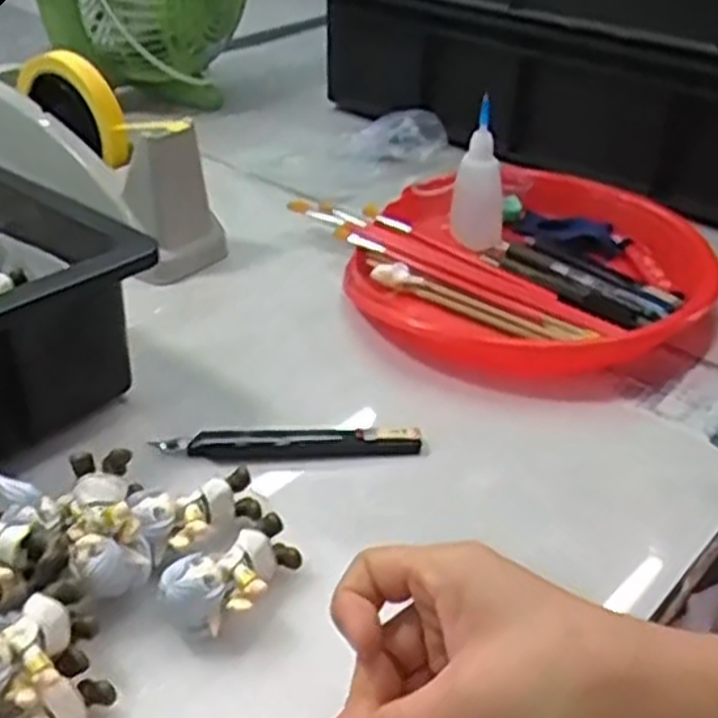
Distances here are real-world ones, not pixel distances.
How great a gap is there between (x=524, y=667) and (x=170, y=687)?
0.521 ft

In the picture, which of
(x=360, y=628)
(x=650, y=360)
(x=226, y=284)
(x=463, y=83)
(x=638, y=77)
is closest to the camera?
(x=360, y=628)

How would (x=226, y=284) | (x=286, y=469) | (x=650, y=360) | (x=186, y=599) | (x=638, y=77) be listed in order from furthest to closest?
1. (x=638, y=77)
2. (x=226, y=284)
3. (x=650, y=360)
4. (x=286, y=469)
5. (x=186, y=599)

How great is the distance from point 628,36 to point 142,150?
1.222 ft

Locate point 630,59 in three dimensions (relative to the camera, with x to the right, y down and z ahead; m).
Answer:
(0.207, -0.228, 0.679)

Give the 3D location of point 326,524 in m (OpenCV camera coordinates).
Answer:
(-0.016, 0.080, 0.429)

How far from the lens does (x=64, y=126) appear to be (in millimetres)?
635

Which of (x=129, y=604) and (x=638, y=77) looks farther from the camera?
(x=638, y=77)

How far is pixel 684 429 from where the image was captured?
491 millimetres

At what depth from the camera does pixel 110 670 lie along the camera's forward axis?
346 millimetres

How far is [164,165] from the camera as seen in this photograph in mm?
590

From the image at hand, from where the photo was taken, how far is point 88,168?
0.624 metres

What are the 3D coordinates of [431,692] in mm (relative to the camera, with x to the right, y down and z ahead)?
(21, 98, 260)

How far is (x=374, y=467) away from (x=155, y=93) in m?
0.615

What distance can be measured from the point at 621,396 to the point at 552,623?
0.912ft

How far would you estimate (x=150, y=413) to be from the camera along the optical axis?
19.29 inches

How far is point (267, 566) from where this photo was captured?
381mm

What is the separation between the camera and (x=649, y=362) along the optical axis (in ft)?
1.780

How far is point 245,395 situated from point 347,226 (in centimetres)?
17.8

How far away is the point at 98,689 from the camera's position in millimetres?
334

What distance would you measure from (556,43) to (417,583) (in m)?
0.546

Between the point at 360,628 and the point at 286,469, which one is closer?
the point at 360,628
